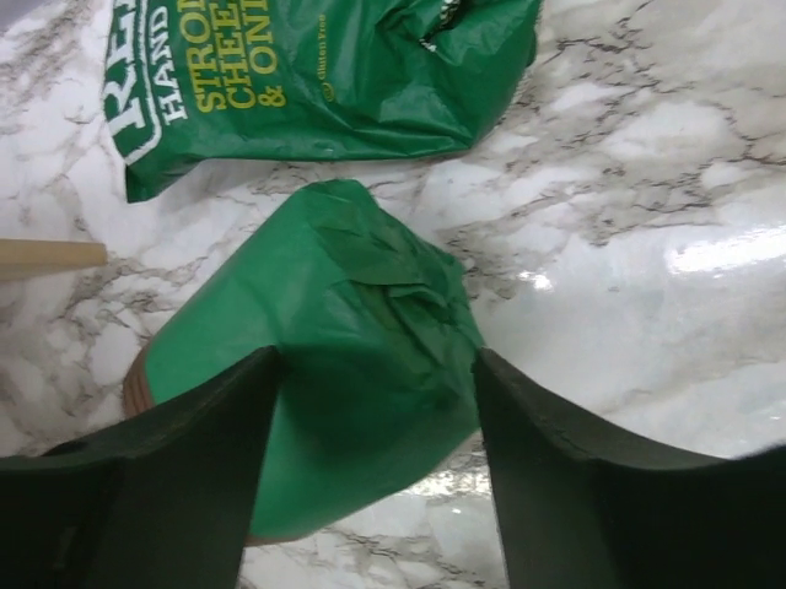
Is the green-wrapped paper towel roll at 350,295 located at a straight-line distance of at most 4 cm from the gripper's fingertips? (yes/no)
Yes
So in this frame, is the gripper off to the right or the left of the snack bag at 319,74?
Right
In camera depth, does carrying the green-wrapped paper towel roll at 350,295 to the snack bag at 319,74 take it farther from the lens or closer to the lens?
Farther
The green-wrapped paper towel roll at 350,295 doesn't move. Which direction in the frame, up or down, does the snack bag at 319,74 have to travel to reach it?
Down
